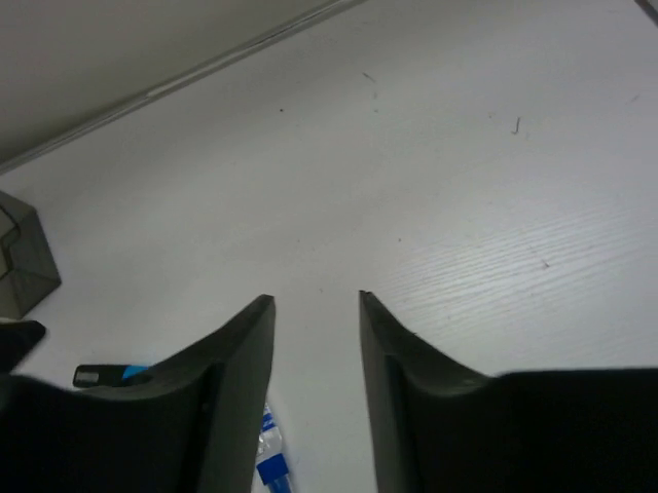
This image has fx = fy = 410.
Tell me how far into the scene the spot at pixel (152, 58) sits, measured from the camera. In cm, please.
roughly 56cm
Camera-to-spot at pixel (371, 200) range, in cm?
roughly 40cm
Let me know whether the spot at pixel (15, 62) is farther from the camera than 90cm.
nope
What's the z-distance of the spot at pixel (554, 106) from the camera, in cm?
roughly 37cm
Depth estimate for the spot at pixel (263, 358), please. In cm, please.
roughly 12cm
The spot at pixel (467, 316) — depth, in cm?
roughly 33cm
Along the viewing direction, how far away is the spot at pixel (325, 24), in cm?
roughly 51cm
